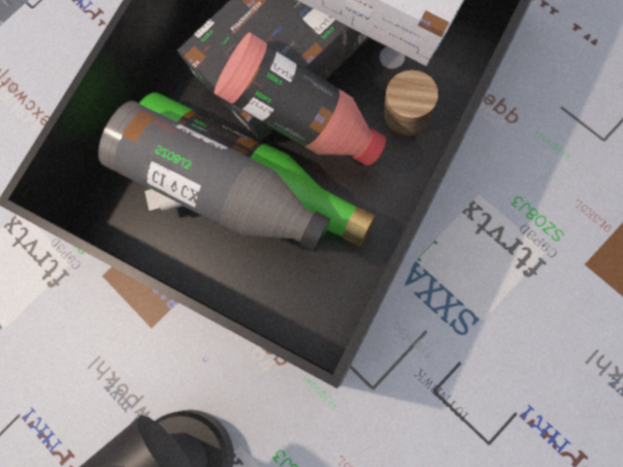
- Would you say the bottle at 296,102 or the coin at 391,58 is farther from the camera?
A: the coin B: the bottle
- A
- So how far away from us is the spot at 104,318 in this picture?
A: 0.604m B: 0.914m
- A
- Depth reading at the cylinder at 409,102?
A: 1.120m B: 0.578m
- B
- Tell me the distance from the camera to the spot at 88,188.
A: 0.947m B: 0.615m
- B
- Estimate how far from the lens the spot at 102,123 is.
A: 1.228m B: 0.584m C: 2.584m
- B
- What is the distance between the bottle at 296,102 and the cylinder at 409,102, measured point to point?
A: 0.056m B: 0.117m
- B
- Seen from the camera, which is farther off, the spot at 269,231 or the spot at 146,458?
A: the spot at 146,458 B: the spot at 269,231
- B
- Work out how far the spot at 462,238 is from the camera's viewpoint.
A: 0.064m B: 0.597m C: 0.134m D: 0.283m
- B
